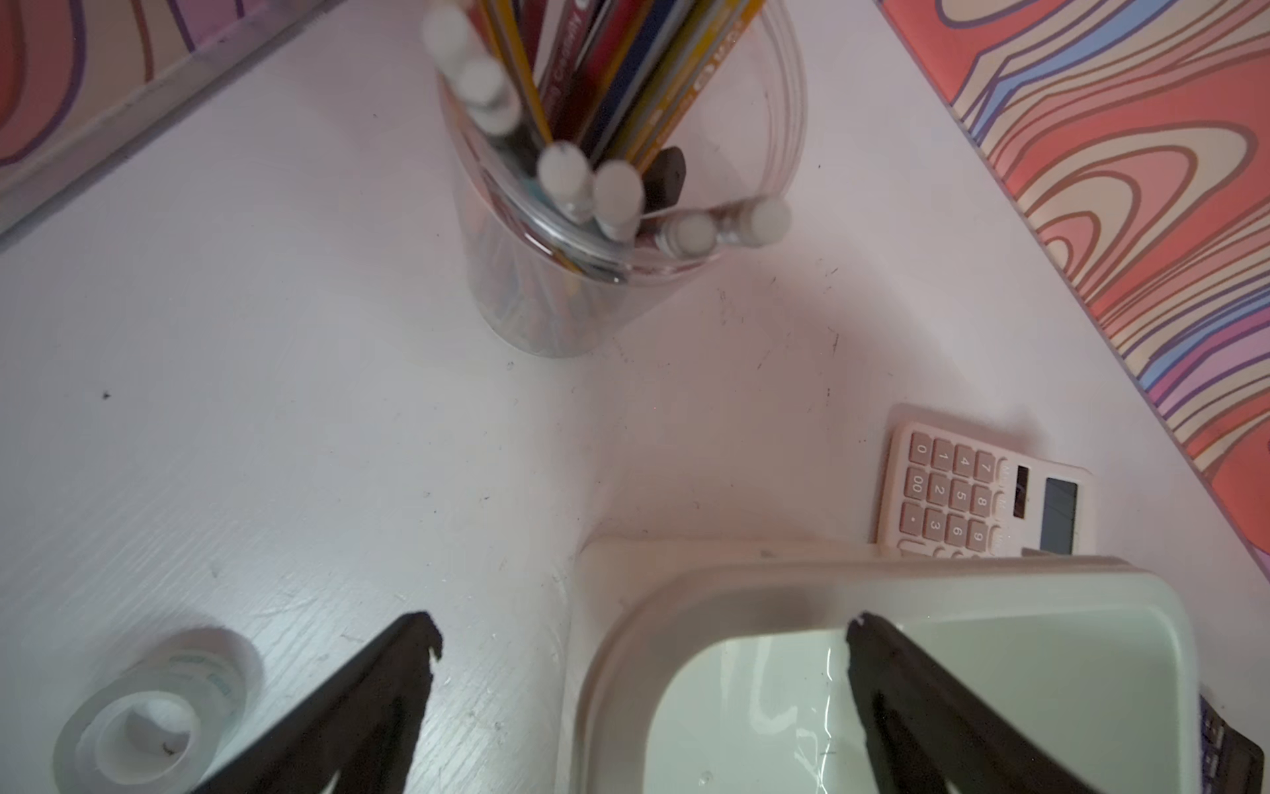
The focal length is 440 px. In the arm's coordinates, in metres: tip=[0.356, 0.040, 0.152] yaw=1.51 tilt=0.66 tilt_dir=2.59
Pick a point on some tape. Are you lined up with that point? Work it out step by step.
Tape: at (152, 716)
Spot straight below the gripper: (544, 524)
Offset right in the picture ≈ -0.150 m
Offset up in the picture ≈ -0.060 m
Picture right, in the arm's axes = (cos(yaw), sin(yaw)) = (cos(1.51), sin(1.51)) = (0.061, 0.998)
Picture up, in the arm's axes = (-sin(yaw), cos(yaw)) = (-0.998, 0.061)
Move = offset right × picture right + offset up × picture up = -0.150 × (0.061, 0.998) + (-0.060) × (-0.998, 0.061) = (0.051, -0.153) m
New position = tip + move = (0.356, 0.040) + (0.051, -0.153) = (0.407, -0.113) m
Distance to move = √(0.051² + (-0.153)²) = 0.161 m
Lined up (within 0.02 m)? 0.161 ≥ 0.02, so no
